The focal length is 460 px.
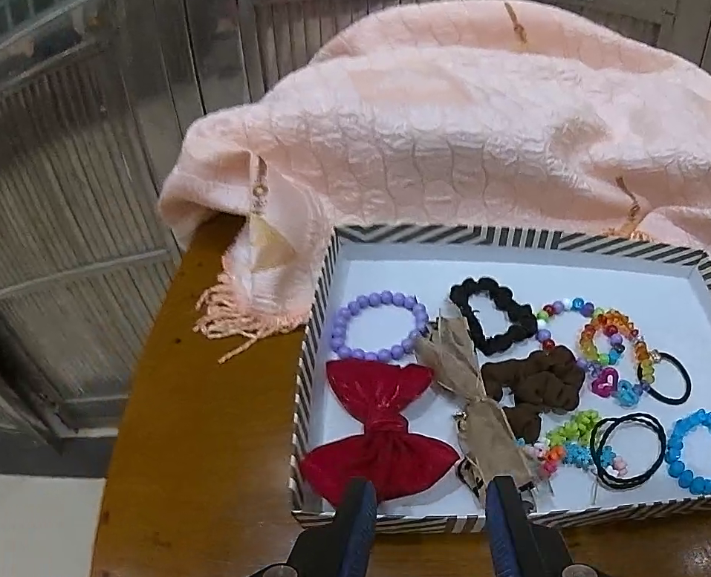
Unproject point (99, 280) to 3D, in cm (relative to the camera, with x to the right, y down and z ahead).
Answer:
(-55.3, -4.1, 87.7)

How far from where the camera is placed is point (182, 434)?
286 millimetres

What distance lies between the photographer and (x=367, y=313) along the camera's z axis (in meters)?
0.34

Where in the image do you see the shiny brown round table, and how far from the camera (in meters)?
(195, 543), 0.229 meters

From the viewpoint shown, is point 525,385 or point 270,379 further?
point 270,379

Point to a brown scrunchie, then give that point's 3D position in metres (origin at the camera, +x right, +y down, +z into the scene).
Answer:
[536, 384], at (0.109, 0.056, 0.256)

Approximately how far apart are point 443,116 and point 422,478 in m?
0.28

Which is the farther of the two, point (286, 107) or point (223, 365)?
point (286, 107)

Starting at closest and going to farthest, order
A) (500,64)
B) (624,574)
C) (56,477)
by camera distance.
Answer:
1. (624,574)
2. (500,64)
3. (56,477)

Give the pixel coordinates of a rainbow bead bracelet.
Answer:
(615,338)

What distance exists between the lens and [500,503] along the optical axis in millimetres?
95

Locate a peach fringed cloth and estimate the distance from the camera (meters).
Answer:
(507, 120), 0.353 meters

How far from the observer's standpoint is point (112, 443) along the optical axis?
3.946 ft

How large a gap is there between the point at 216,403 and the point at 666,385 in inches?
12.72

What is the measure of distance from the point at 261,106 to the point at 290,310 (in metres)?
0.18

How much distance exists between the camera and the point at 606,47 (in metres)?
0.46

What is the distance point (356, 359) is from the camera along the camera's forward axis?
0.951 ft

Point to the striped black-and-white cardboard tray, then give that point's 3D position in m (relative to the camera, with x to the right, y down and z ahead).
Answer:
(313, 350), at (-0.027, 0.038, 0.286)

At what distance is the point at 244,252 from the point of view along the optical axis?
38.7 cm

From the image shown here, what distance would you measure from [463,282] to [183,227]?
310mm

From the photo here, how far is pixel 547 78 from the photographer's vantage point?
0.43 m

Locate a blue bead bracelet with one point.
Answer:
(701, 452)

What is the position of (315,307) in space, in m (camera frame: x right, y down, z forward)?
(-0.027, 0.012, 0.301)
